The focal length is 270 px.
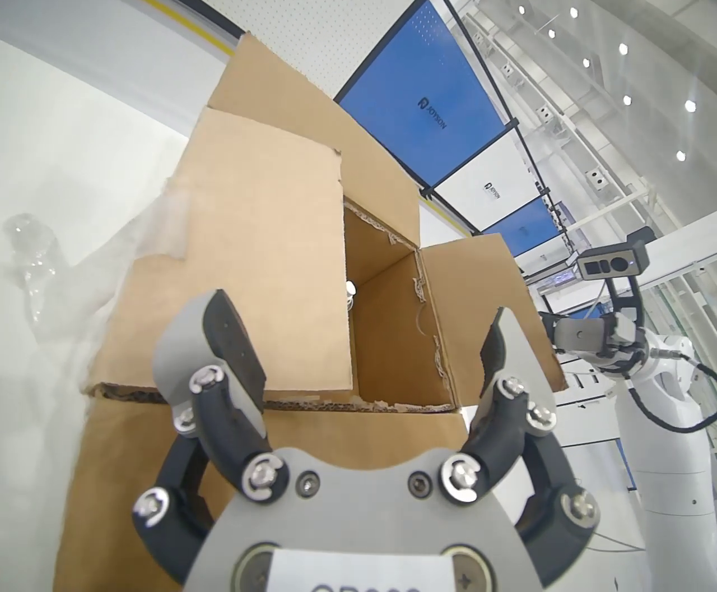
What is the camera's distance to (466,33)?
6.082 ft

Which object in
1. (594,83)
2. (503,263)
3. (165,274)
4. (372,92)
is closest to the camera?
(165,274)

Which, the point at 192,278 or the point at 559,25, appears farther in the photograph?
the point at 559,25

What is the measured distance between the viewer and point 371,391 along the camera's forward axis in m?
0.397

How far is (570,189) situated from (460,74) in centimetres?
494.1

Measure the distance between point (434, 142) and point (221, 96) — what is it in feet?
9.628

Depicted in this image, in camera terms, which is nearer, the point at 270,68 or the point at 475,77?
the point at 270,68

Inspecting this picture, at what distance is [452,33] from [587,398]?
3261 mm

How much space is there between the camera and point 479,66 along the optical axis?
2.080 metres

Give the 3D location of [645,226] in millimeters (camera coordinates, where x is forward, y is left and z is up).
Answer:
(5611, -6363, 1599)

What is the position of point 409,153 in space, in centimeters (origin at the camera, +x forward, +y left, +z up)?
(273.6, -45.0, 147.9)

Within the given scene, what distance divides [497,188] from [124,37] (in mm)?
3650

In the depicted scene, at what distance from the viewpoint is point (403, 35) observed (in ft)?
5.910

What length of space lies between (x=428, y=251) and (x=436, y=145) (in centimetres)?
279.5

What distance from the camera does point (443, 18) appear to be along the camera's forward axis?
173.9 centimetres

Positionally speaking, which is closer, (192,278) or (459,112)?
(192,278)

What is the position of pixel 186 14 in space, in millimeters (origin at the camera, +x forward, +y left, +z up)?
(1445, 1088, 1700)

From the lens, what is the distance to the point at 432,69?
2042 mm

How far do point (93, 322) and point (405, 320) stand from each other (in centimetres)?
34.1

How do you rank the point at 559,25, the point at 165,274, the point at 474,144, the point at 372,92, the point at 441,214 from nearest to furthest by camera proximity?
the point at 165,274 < the point at 372,92 < the point at 474,144 < the point at 441,214 < the point at 559,25

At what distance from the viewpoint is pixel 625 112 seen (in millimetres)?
5537

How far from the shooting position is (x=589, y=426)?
234.9 centimetres

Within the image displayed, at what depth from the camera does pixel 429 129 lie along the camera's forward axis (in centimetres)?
251.9
